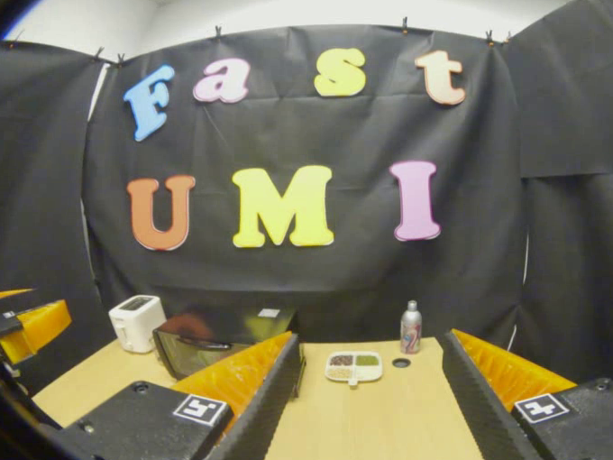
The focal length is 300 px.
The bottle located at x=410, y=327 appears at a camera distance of 77.2 cm.
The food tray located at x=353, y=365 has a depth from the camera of 73.1 cm.
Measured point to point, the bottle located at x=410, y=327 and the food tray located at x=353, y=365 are 21.2 cm apart.
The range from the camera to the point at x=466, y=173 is 94.7 cm.
